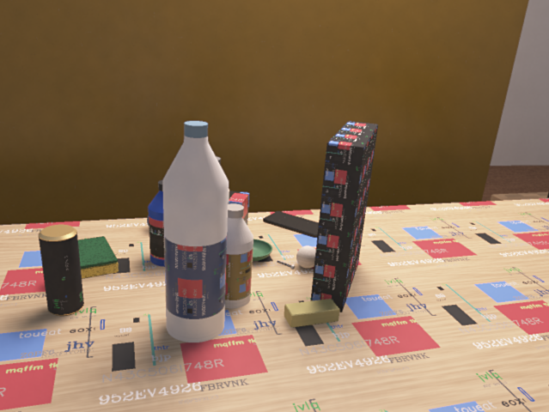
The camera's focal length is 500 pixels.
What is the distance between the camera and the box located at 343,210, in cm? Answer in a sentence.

The camera depth at the box located at 343,210 is 76 centimeters.

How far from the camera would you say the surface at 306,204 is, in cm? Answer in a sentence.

The distance between the lens and the surface at 306,204 is 159 centimeters.

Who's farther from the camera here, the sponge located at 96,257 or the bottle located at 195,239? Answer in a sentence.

In this photo, of the sponge located at 96,257 and the bottle located at 195,239, the more distant one is the sponge.

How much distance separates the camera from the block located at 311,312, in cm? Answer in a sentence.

The camera is separated from the block located at 311,312 by 77 centimeters.

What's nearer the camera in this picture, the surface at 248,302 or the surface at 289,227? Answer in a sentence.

In this photo, of the surface at 248,302 and the surface at 289,227, the one closer to the camera is the surface at 248,302.

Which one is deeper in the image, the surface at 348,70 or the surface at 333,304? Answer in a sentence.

Checking the surface at 333,304 against the surface at 348,70, the farther from the camera turns out to be the surface at 348,70.

